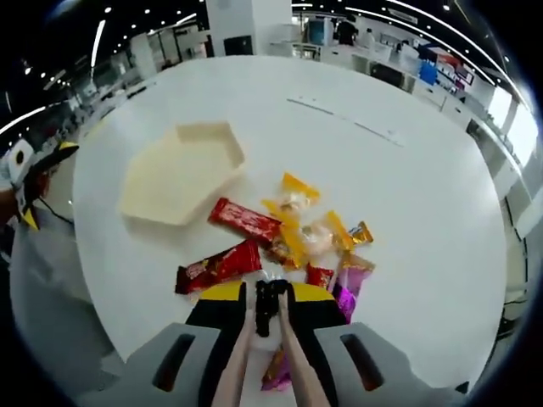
Question: How far into the scene is the red bar at pixel <219, 264>, counting from the camera? A rough figure will do.
Answer: 17 cm

Question: I want to know how far the cream hexagonal container at pixel <178, 174> is from the camera. A rough figure will do.
Answer: 26 cm

Question: Along the viewing direction, how far away is the purple packet at pixel <352, 275>? A rough figure will do.
Answer: 15 cm

Question: depth from camera for the surface at <319, 209>
A rough figure will do.
Answer: 21 cm

Question: Is the surface at <131, 186> or is the surface at <293, 52> the farther one from the camera?
Answer: the surface at <293, 52>

Question: Estimate, in the real 3D scene, the distance from the purple packet at pixel <352, 275> to the cream hexagonal container at pixel <178, 174>. A rough figure will do.
Answer: 27 cm

Question: Find the depth of the surface at <404, 108>. A rough figure will do.
Answer: 41 cm

